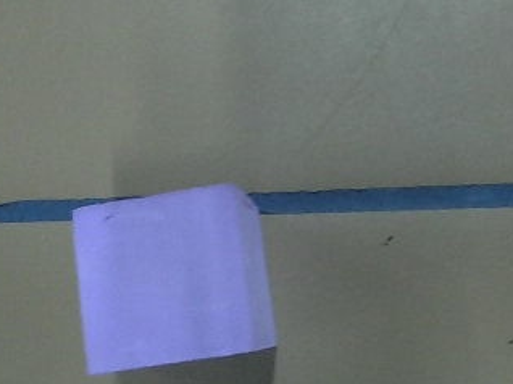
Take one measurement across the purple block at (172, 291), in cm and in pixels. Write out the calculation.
Actual span ≈ 5.8 cm
Endpoints: (159, 196), (182, 361)
Span in pixels = sqrt((182 - 159)^2 + (361 - 196)^2) = 167 px
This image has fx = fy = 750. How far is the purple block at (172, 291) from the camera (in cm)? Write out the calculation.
Depth = focal length * actual span / span in pixels = 750 * 5.8 / 167 = 26.0 cm
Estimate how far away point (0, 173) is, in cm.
33.6
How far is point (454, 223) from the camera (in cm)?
31.0
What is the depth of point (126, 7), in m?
0.340
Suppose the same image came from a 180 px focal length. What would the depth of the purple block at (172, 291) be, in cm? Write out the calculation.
Depth = focal length * actual span / span in pixels = 180 * 5.8 / 167 = 6.3 cm
